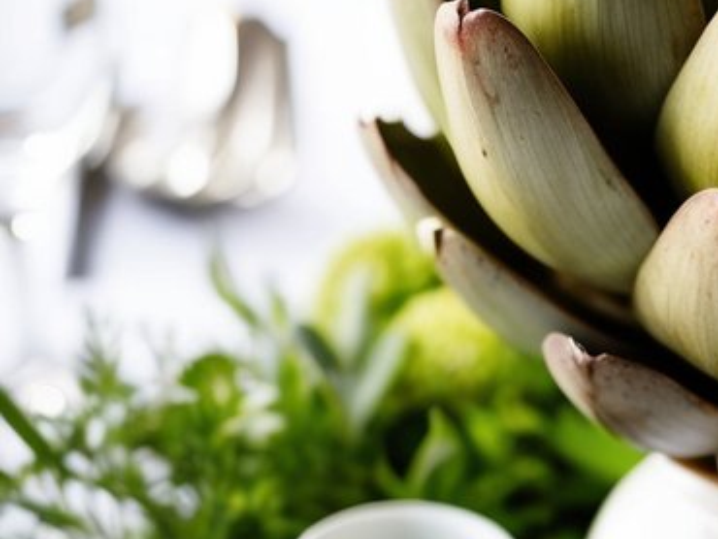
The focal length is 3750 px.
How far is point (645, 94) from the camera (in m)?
0.656
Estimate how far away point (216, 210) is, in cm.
90.5
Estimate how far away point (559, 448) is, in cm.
76.8
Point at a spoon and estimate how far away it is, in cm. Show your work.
Location: (200, 132)
Edges: (68, 260), (286, 49)
Span in pixels = sqrt((286 - 68)^2 + (260 - 49)^2) = 303 px
Actual span ≈ 7.5 cm
Depth = focal length * actual span / span in pixels = 3750 * 7.5 / 303 = 92.8 cm
